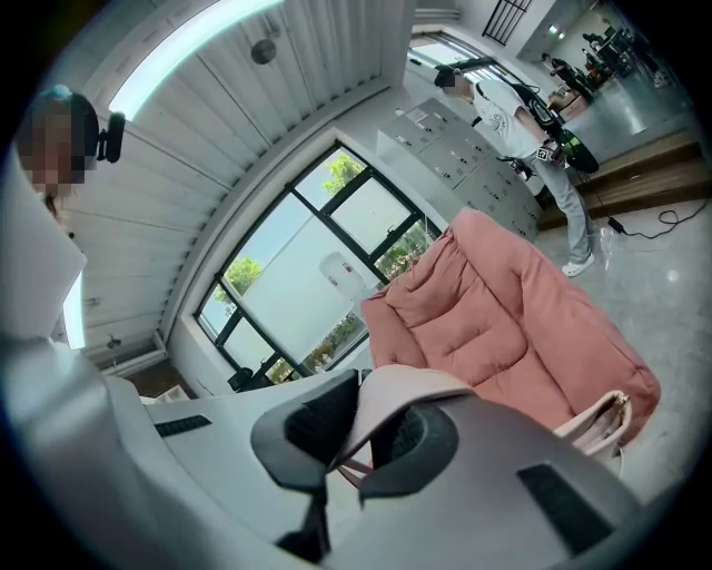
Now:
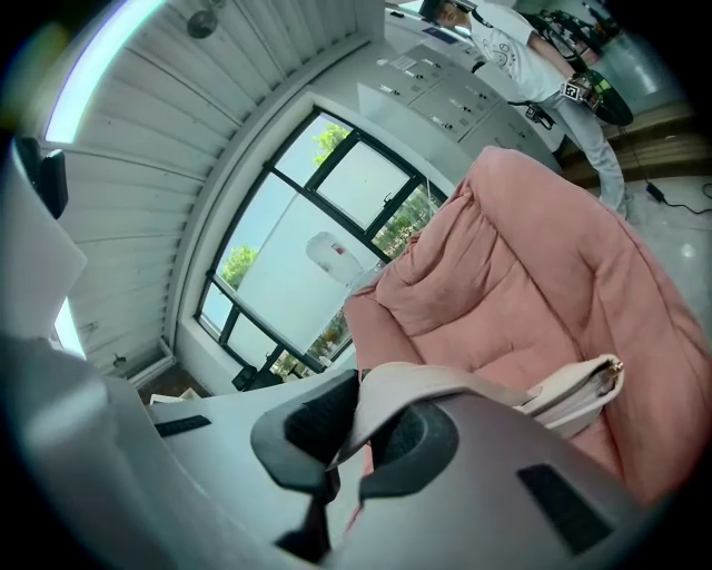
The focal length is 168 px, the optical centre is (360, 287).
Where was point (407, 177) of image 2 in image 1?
[409, 213]
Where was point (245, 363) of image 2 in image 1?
[238, 367]
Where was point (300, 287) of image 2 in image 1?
[305, 299]
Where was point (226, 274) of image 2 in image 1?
[234, 279]
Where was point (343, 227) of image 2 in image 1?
[350, 250]
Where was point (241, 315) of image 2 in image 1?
[243, 319]
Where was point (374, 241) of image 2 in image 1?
[376, 264]
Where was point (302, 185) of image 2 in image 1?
[318, 208]
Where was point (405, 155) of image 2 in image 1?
[409, 194]
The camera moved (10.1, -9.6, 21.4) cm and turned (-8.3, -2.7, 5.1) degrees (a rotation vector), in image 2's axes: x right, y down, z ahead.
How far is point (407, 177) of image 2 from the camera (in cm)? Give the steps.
Same point in image 1: (409, 213)
Lens distortion: too large to triangulate
Depth: about 162.5 cm
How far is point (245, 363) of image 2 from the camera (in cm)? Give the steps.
Same point in image 1: (238, 367)
Lens distortion: too large to triangulate
Depth: about 229.6 cm
